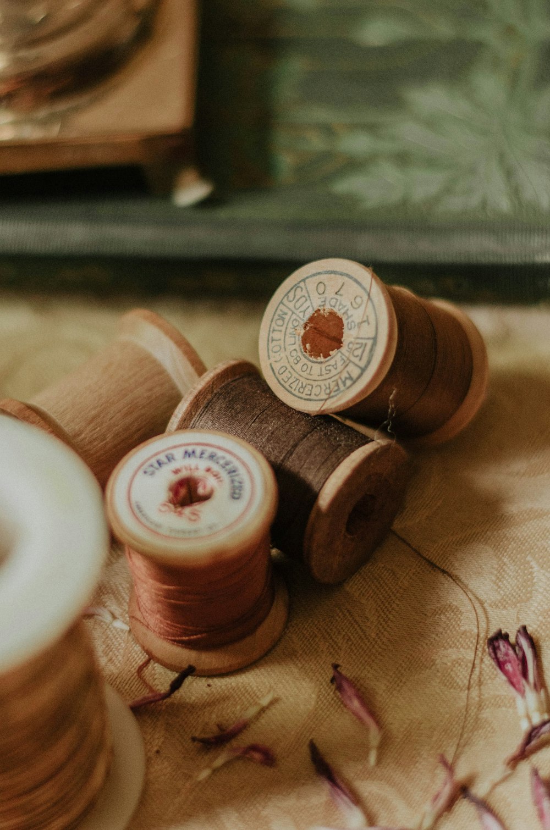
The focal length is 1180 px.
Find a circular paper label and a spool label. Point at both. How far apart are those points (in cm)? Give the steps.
Circular paper label: pixel (188, 490), depth ≈ 19.9 cm
Spool label: pixel (345, 343), depth ≈ 21.2 cm
Offset in the image plane ≈ 3.7 cm
Depth offset = 21.2 − 19.9 = 1.3 cm
Distance = √(offset in the image plane² + depth offset²) = √(3.7² + 1.3²) = 3.9 cm
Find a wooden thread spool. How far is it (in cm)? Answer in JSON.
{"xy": [199, 549], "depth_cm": 18.7}
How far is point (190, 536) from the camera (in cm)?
18.9
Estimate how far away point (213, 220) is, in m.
0.264
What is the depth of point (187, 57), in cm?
27.2
